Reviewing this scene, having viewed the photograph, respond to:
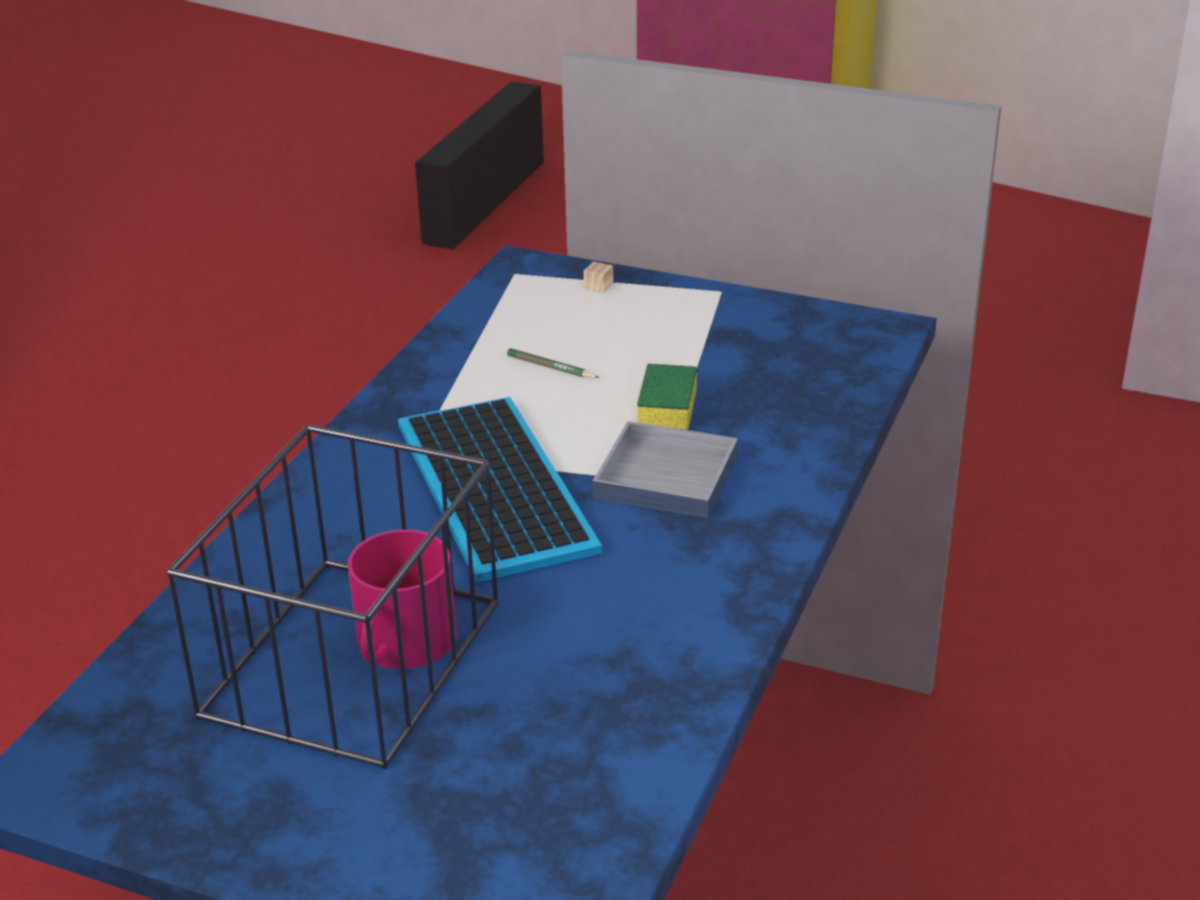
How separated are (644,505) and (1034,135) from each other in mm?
2746

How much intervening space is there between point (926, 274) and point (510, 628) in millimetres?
980

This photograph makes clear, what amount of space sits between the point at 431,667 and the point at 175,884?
11.25 inches

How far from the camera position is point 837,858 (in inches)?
95.10

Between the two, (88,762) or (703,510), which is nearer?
(88,762)

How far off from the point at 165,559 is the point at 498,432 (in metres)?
1.370

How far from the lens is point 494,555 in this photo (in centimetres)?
159.7

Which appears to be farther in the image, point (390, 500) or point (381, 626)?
point (390, 500)

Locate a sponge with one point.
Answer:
(667,395)

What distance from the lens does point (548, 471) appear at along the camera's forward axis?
1.788 m

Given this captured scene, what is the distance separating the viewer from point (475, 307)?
2126mm

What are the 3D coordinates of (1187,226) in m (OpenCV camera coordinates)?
(1.109, -0.422, 3.225)

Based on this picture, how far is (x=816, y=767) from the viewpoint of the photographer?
2.568m

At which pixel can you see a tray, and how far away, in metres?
(665,469), 1.812 metres

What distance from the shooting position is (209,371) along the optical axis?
3580 millimetres

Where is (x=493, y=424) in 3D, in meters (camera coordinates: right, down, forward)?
(-0.116, -0.028, 1.866)

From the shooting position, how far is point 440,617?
60.83 inches

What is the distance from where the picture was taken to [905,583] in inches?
102.54

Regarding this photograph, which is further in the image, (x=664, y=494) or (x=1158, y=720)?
(x=1158, y=720)
